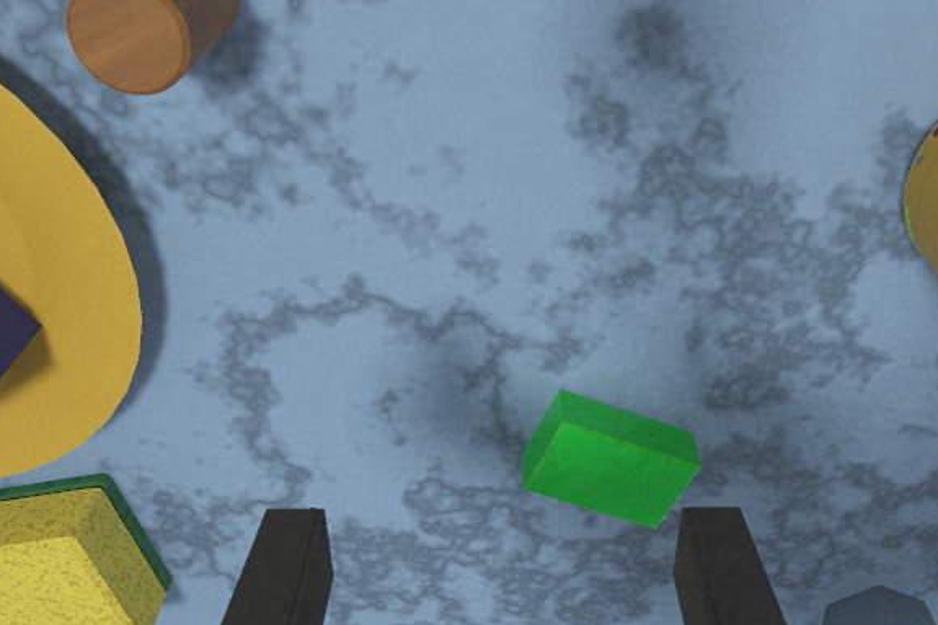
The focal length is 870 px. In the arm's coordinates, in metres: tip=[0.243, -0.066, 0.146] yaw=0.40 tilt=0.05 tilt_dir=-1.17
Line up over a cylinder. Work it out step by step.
Cylinder: pixel (152, 15)
Spot straight below the gripper: (502, 216)
Gap right in the picture ≈ -0.071 m
Gap up in the picture ≈ 0.068 m
Picture right, in the arm's axes = (cos(yaw), sin(yaw)) = (cos(0.40), sin(0.40)) = (0.921, 0.389)
Picture up, in the arm's axes = (-sin(yaw), cos(yaw)) = (-0.389, 0.921)
Move = gap right · picture right + gap up · picture up = -0.071 · (0.921, 0.389) + 0.068 · (-0.389, 0.921) = (-0.092, 0.035) m
Target = tip + move = (0.243, -0.066) + (-0.092, 0.035) = (0.151, -0.031) m
Length of the move = √((-0.092)² + 0.035²) = 0.098 m
Lined up before moving (within 0.02 m)? 0.098 ≥ 0.02, so no
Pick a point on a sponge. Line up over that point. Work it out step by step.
Sponge: pixel (33, 576)
Spot straight below the gripper: (502, 216)
Gap right in the picture ≈ -0.154 m
Gap up in the picture ≈ -0.116 m
Picture right, in the arm's axes = (cos(yaw), sin(yaw)) = (cos(0.40), sin(0.40)) = (0.921, 0.389)
Picture up, in the arm's axes = (-sin(yaw), cos(yaw)) = (-0.389, 0.921)
Move = gap right · picture right + gap up · picture up = -0.154 · (0.921, 0.389) + (-0.116) · (-0.389, 0.921) = (-0.097, -0.167) m
Target = tip + move = (0.243, -0.066) + (-0.097, -0.167) = (0.146, -0.233) m
Length of the move = √((-0.097)² + (-0.167)²) = 0.193 m
Lined up before moving (within 0.02 m)? 0.193 ≥ 0.02, so no
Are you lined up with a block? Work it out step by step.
Block: pixel (609, 460)
Spot straight below the gripper: (502, 216)
Gap right in the picture ≈ 0.033 m
Gap up in the picture ≈ -0.078 m
Picture right, in the arm's axes = (cos(yaw), sin(yaw)) = (cos(0.40), sin(0.40)) = (0.921, 0.389)
Picture up, in the arm's axes = (-sin(yaw), cos(yaw)) = (-0.389, 0.921)
Move = gap right · picture right + gap up · picture up = 0.033 · (0.921, 0.389) + (-0.078) · (-0.389, 0.921) = (0.061, -0.059) m
Target = tip + move = (0.243, -0.066) + (0.061, -0.059) = (0.304, -0.125) m
Length of the move = √(0.061² + (-0.059)²) = 0.085 m
Lined up (within 0.02 m)? 0.085 ≥ 0.02, so no
